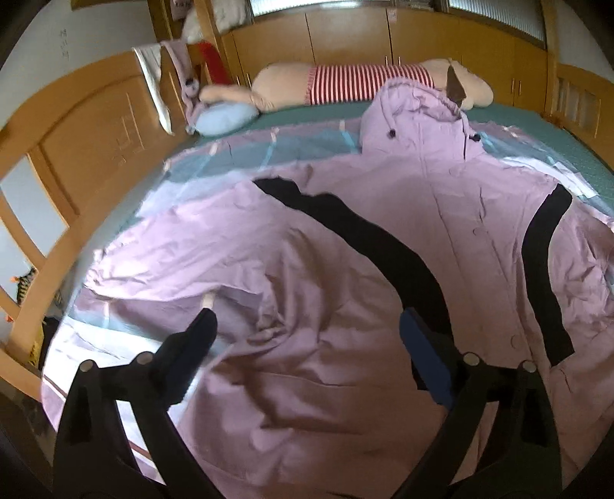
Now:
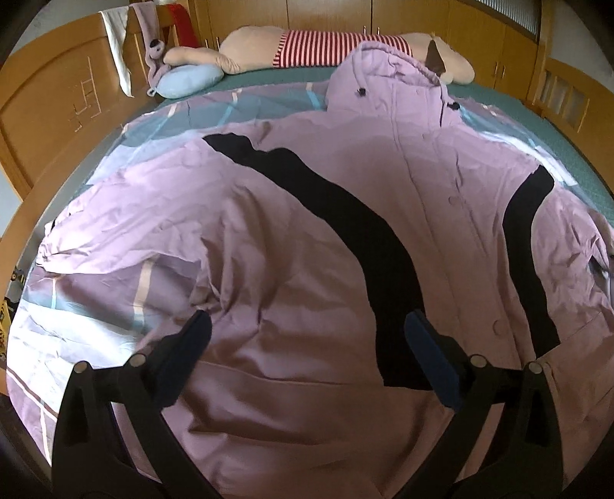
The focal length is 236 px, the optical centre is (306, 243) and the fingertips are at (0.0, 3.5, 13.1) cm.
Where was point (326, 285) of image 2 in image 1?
[370, 311]
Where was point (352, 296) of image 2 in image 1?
[391, 319]
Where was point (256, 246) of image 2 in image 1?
[312, 281]
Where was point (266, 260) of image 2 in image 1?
[322, 292]
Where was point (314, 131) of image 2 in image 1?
[353, 175]
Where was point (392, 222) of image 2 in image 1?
[424, 255]
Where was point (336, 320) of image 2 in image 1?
[379, 338]
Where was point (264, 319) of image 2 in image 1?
[322, 339]
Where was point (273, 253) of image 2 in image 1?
[326, 286]
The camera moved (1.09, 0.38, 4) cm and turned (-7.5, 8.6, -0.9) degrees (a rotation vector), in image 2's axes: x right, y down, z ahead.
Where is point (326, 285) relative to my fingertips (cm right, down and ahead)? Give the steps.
Match in image 1: (370, 311)
Lens distortion: small
Corrected for the turn = (370, 311) rotated by (7.5, -8.6, 0.9) degrees = (331, 278)
Shift in y = 278 − 285 = -7 px, too small to triangulate
Depth by eye ≈ 16.7 cm
Right of the camera = (x − centre x) × depth / focal length = (326 − 306) × 16.7 / 236 = 1.4 cm
Down from the camera = (y − centre y) × depth / focal length = (285 − 243) × 16.7 / 236 = 3.0 cm
From the fingertips = (right, down, depth) − fingertips = (1.4, 3.0, 16.7) − (0.0, 3.5, 13.1) = (1.4, -0.5, 3.6) cm
Between the fingers? no
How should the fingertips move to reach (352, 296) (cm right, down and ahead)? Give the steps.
Match in image 1: (391, 319)
Lens distortion: too large to triangulate
Depth by eye ≈ 16.3 cm
Right of the camera = (x − centre x) × depth / focal length = (352 − 306) × 16.3 / 236 = 3.2 cm
Down from the camera = (y − centre y) × depth / focal length = (296 − 243) × 16.3 / 236 = 3.7 cm
From the fingertips = (right, down, depth) − fingertips = (3.2, 3.7, 16.3) − (0.0, 3.5, 13.1) = (3.2, 0.2, 3.2) cm
Between the fingers? no
